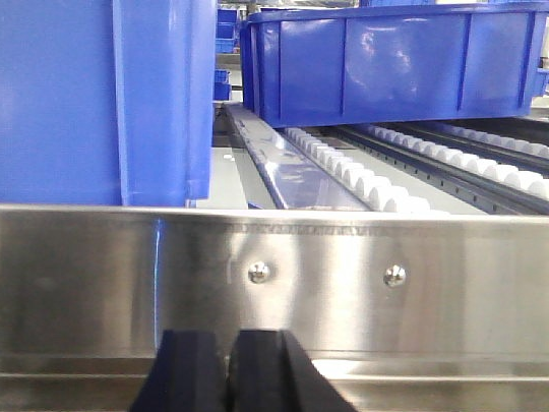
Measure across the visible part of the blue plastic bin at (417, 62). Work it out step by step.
Physical size: about 45.4 cm
Edge pixels: (243, 71), (539, 57)
Size in pixels = sqrt((539 - 243)^2 + (71 - 57)^2) = 296 px
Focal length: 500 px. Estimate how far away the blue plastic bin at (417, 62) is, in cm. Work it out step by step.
Distance = focal length * physical size / size in pixels = 500 * 45.4 / 296 = 76.7 cm
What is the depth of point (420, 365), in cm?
23.8
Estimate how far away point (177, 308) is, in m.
0.22
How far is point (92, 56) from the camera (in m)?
0.21
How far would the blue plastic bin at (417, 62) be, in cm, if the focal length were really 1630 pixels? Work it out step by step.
Distance = focal length * physical size / size in pixels = 1630 * 45.4 / 296 = 250.0 cm
